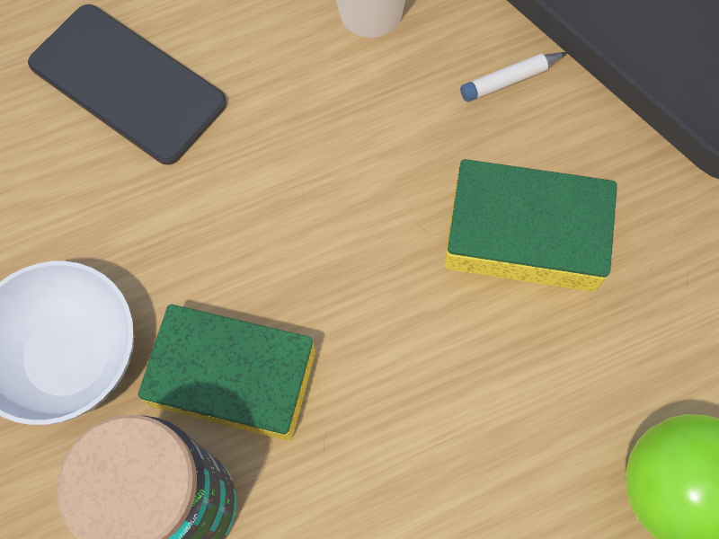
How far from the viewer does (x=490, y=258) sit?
1.907ft

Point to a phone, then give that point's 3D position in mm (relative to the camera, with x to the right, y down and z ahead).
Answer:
[128,83], at (-176, -141, 664)

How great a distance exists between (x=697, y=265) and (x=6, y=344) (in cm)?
48.1

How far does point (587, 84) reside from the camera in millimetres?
666

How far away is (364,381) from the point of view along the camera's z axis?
23.24 inches

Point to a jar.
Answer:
(144, 483)

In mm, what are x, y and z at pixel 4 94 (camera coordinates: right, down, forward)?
(-273, -135, 672)

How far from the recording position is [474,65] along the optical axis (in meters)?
0.67

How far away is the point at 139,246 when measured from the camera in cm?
62.7

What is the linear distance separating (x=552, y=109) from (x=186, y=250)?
11.50 inches

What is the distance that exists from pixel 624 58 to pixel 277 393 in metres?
0.37

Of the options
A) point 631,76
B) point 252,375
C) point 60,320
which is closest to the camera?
point 252,375

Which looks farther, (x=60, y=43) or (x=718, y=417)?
(x=60, y=43)

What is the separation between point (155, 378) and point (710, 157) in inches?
16.28

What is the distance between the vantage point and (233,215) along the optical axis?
0.63m

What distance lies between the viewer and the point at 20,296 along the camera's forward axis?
0.59m

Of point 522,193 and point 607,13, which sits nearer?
point 522,193

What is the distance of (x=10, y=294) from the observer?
23.13 inches

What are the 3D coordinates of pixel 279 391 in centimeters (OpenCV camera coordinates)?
(-5.1, 7.8, 55.6)
